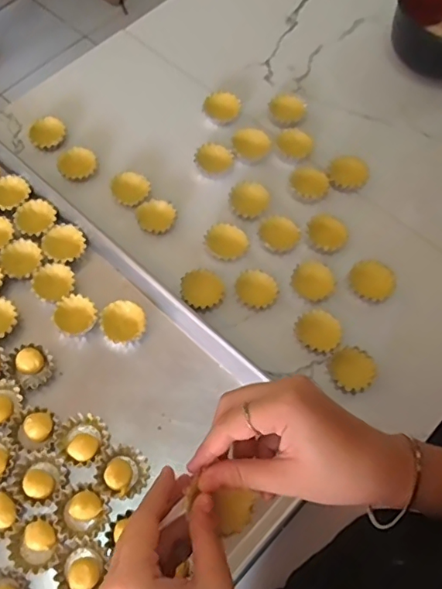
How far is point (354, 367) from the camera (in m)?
0.468
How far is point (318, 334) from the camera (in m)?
0.486
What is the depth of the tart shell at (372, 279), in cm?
51.6
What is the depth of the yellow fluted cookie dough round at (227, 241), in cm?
53.4
